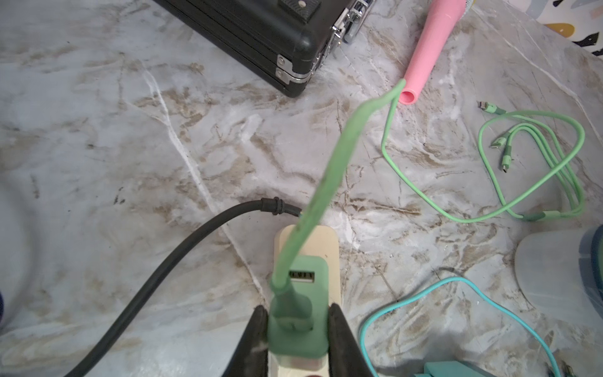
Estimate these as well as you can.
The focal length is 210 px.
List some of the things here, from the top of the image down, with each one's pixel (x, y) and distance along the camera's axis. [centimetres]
- pink microphone: [443, 15]; 23.4 cm
- black hard case: [254, 32]; 16.4 cm
- beige power strip: [323, 242]; 15.6 cm

